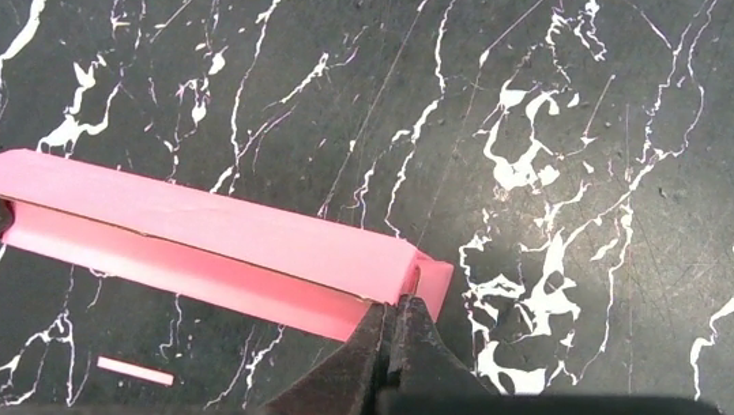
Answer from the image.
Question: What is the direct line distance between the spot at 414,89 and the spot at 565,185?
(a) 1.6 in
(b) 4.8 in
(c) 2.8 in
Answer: c

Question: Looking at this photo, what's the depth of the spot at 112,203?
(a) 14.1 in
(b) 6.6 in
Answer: b

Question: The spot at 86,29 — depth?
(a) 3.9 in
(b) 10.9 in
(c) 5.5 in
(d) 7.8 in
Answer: b

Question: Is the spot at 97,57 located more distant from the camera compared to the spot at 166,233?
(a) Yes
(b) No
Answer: a

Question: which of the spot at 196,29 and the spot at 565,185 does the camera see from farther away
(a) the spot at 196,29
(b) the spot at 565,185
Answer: a

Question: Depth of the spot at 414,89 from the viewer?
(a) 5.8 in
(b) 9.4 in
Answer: b

